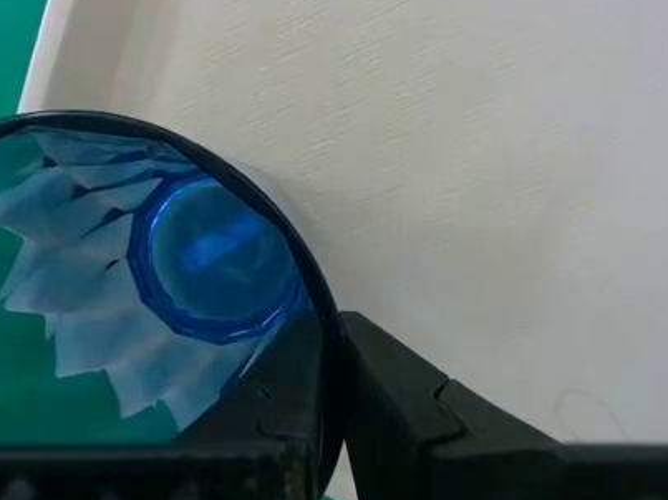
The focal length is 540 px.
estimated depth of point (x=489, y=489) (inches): 2
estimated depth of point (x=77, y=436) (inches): 4
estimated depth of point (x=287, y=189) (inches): 7
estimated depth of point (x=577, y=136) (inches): 7
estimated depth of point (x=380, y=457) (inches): 3
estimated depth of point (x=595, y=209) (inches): 7
